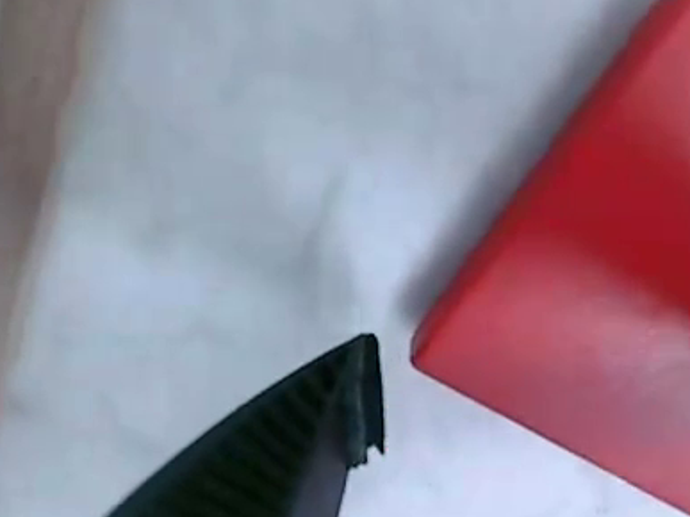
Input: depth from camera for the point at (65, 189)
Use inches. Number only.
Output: 5.1
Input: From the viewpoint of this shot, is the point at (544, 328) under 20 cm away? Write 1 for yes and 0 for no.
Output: 1
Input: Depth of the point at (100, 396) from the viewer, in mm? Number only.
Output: 147
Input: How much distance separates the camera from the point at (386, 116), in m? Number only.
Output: 0.116
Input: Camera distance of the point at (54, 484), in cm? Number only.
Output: 15.8
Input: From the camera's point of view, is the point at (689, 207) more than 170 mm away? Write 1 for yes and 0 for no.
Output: 0
